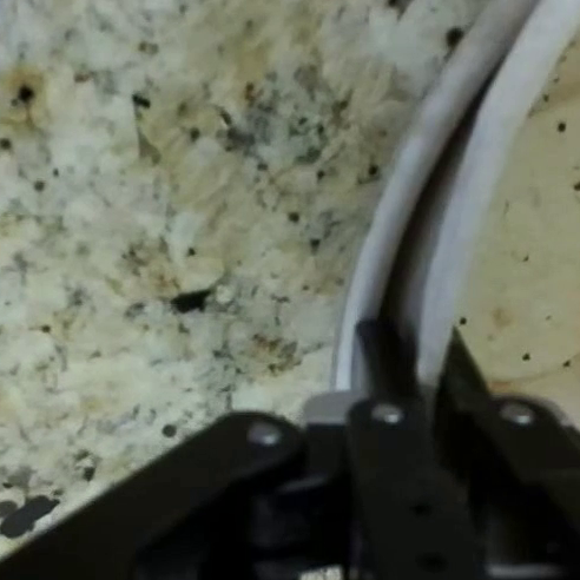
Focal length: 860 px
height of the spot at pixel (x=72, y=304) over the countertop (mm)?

Around 0 mm

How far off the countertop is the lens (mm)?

Around 195 mm

